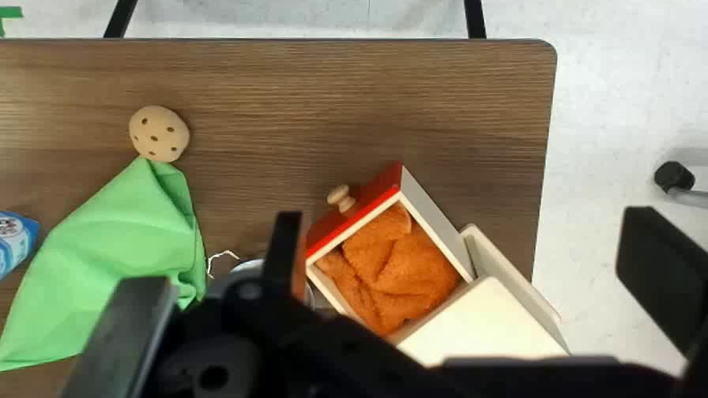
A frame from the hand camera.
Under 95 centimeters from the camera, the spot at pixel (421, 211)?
Yep
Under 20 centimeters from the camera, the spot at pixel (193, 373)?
Yep
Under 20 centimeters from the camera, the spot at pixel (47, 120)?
Nope
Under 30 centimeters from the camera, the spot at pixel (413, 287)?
Nope
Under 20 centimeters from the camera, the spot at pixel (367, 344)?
Yep
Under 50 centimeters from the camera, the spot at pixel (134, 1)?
Nope
